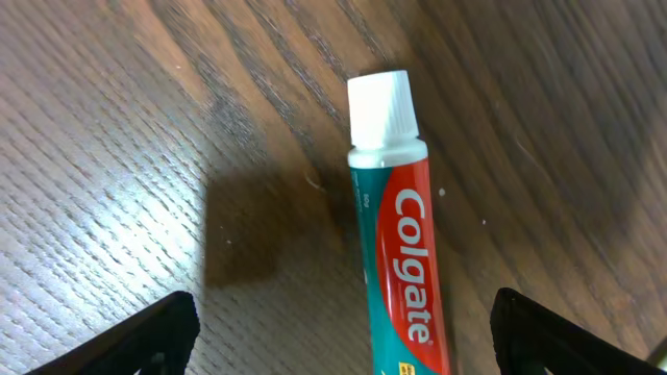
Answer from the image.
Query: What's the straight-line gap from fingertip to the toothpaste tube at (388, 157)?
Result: about 45 mm
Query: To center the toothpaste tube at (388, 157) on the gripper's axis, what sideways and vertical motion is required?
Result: right: 14 mm and up: 41 mm
